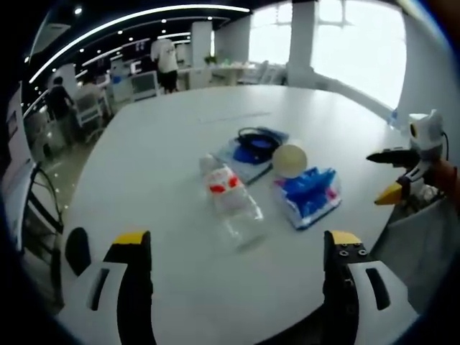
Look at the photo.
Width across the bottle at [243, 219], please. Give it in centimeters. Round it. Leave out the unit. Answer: 5
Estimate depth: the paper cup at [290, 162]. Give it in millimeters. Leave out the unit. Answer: 286
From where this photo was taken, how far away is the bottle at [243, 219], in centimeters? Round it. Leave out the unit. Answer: 24
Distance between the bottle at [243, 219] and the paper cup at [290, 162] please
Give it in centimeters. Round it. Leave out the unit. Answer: 14
